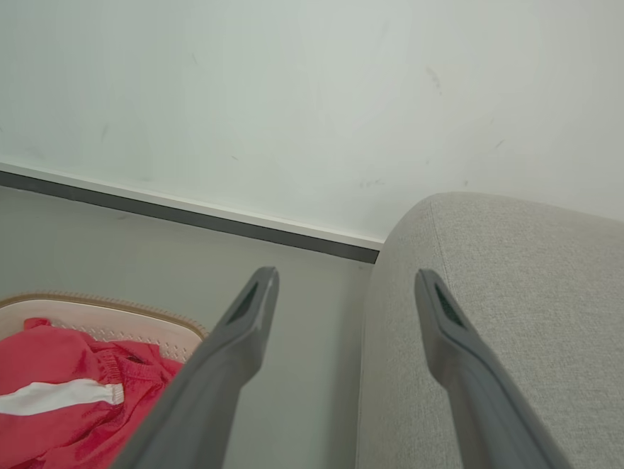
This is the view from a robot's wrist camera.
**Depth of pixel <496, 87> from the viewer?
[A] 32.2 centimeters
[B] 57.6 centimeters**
[B]

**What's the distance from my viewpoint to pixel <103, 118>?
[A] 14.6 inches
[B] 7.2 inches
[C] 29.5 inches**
[C]

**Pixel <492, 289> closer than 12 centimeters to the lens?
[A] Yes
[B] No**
[B]

